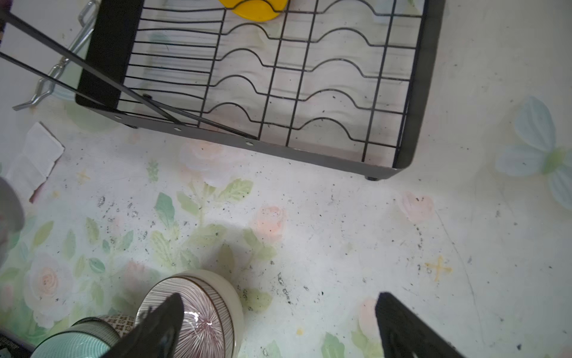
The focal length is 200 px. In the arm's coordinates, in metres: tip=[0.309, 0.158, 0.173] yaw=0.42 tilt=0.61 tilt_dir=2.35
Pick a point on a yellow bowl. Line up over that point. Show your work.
Yellow bowl: pixel (265, 14)
Where the gripper would land: (308, 246)
Error right in the image ≈ -0.051 m
Error up in the image ≈ 0.285 m
Image right, in the arm's axes = (cos(yaw), sin(yaw)) = (cos(0.42), sin(0.42)) = (0.913, 0.408)
Image up, in the arm's axes = (-sin(yaw), cos(yaw)) = (-0.408, 0.913)
Move = error right × image right + error up × image up = -0.051 × (0.913, 0.408) + 0.285 × (-0.408, 0.913) = (-0.163, 0.239) m
Goal = tip + move = (0.309, 0.158) + (-0.163, 0.239) = (0.146, 0.397) m
Distance to move = √((-0.163)² + 0.239²) = 0.289 m
Lined up already (within 0.02 m)? 0.289 ≥ 0.02, so no
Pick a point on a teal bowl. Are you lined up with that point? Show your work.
Teal bowl: pixel (68, 345)
Where the gripper would land: (308, 246)
Error right in the image ≈ -0.255 m
Error up in the image ≈ -0.094 m
Image right, in the arm's axes = (cos(yaw), sin(yaw)) = (cos(0.42), sin(0.42)) = (0.913, 0.408)
Image up, in the arm's axes = (-sin(yaw), cos(yaw)) = (-0.408, 0.913)
Move = error right × image right + error up × image up = -0.255 × (0.913, 0.408) + (-0.094) × (-0.408, 0.913) = (-0.194, -0.190) m
Goal = tip + move = (0.309, 0.158) + (-0.194, -0.190) = (0.115, -0.032) m
Distance to move = √((-0.194)² + (-0.190)²) = 0.272 m
Lined up (within 0.02 m)? 0.272 ≥ 0.02, so no
